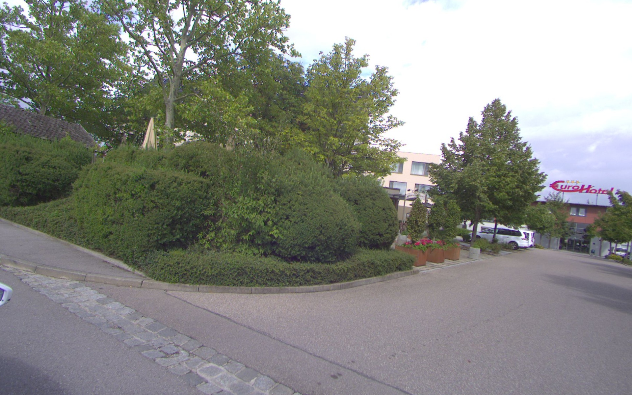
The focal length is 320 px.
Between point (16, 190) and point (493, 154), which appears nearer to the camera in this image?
point (16, 190)

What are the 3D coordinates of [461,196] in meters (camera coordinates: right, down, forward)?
(10.13, -0.65, 22.90)

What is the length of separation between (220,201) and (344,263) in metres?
2.76

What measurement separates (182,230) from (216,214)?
2.44 feet

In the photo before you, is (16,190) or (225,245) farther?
(16,190)

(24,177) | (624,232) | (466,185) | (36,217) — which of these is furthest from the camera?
(624,232)

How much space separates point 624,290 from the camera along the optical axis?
10.9 m

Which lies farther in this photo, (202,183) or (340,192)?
(340,192)

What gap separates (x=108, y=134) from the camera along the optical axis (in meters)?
23.7

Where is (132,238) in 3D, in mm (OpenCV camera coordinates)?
(-2789, 466, 4908)

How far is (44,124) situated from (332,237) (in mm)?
16618

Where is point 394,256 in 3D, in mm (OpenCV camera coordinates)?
(1863, 1170, 7875)

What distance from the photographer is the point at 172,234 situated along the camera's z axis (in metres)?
5.16

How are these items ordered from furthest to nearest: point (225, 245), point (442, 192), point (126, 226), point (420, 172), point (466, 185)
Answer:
point (420, 172) > point (442, 192) > point (466, 185) > point (225, 245) > point (126, 226)

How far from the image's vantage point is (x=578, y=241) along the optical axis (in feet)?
219

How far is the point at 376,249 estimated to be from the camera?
8278 millimetres

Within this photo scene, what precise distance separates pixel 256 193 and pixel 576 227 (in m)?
72.4

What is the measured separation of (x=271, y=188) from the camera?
572 centimetres

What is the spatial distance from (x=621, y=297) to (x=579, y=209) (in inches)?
2492

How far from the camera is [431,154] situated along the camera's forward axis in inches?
1765

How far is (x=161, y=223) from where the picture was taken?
4.89m

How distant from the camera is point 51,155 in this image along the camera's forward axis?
25.9 feet

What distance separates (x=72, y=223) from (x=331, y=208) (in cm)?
505
